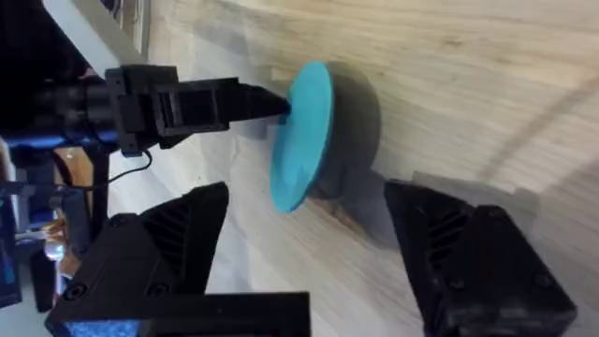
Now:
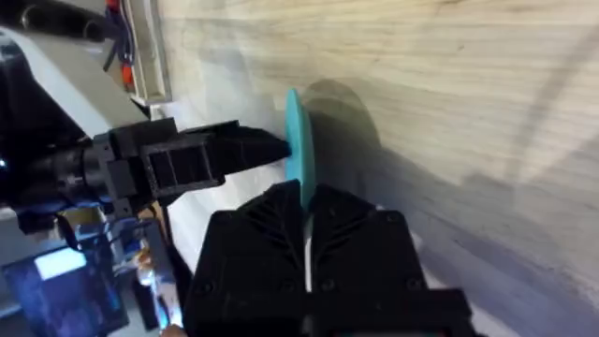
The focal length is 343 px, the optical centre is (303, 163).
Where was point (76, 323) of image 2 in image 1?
out of view
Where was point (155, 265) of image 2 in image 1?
[68, 239]
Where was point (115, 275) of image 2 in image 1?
[16, 244]
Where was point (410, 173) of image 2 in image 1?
[391, 171]
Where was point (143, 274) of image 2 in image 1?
[50, 248]
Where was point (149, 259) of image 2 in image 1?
[61, 232]
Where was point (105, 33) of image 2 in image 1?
out of view
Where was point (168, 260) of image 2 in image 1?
[87, 234]
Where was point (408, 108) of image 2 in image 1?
[400, 117]
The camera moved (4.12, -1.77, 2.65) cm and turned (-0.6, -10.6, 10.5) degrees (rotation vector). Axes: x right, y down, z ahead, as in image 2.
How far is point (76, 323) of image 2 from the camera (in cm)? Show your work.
Same point in image 1: out of view, so can't triangulate
Depth ≈ 159.3 cm
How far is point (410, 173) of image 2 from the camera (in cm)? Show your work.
Same point in image 1: (391, 171)
Lens distortion: small
With the camera's turn undone = (391, 171) rotated by (0.6, 10.6, -10.5) degrees = (462, 144)
Parallax in x = 462 - 410 = 52 px
Pixels from centre = 462 - 303 = 159 px
Depth = (focal length × move right - pixels from centre × move ahead) / parallax = (343 × 4.12 - 159 × 2.65) / 52 = (1413.16 - 421.35) / 52 = 991.81 / 52 = 19.1 cm
